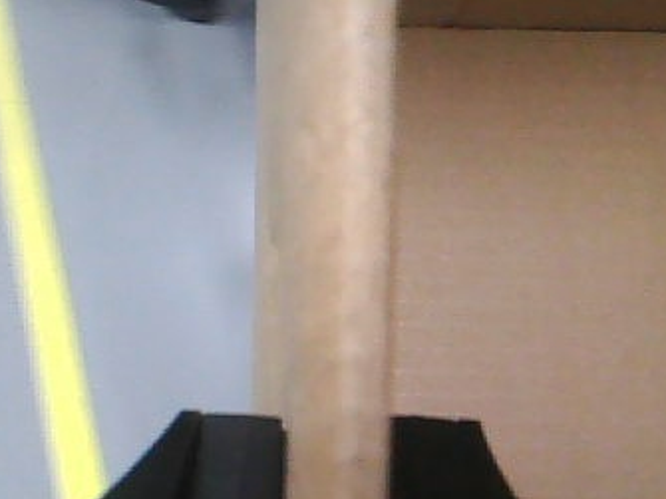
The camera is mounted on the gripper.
Prompt: what is distance between the box seen at (645, 416) and the spot at (412, 92)
[millimetres]
Response: I'd say 131 millimeters.

Prompt: What's the distance from my viewpoint to the box seen at (645, 416)? [millimetres]
Response: It's about 313 millimeters away.

Prompt: quick check: the spot at (134, 227) or the spot at (323, 452) closer to cam?
Response: The nearer one is the spot at (323, 452).

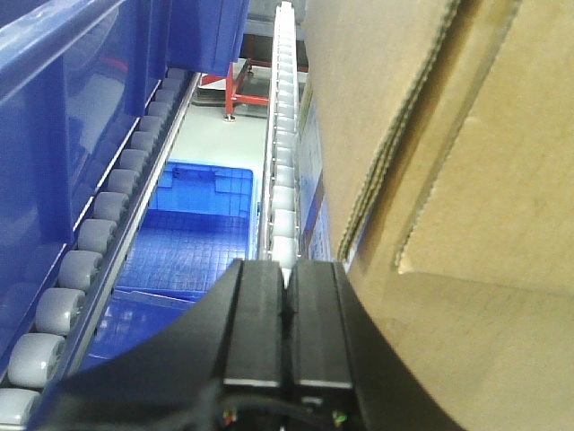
Prompt: what is distance between the spot at (536, 301) and the spot at (112, 118)
[millimetres]
Response: I'd say 355 millimeters.

Prompt: What's the distance from my viewpoint to the box seen at (448, 161)? [millimetres]
Response: It's about 144 millimeters away.

Prompt: quick check: the spot at (46, 37) or the spot at (447, 96) closer to cam?
Response: The nearer one is the spot at (447, 96).

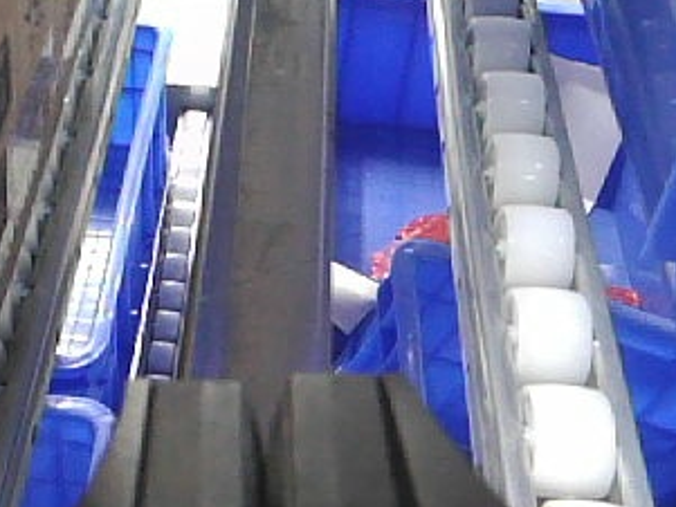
Prompt: what is distance between the spot at (88, 505) and the spot at (230, 104)
[millimetres]
Response: I'd say 304 millimeters.

Prompt: What's the distance from my viewpoint to the spot at (555, 360)? [millimetres]
Response: It's about 346 millimeters away.

Prompt: quick check: the spot at (254, 169) or the spot at (88, 505) closer to cam?
Response: The nearer one is the spot at (88, 505).

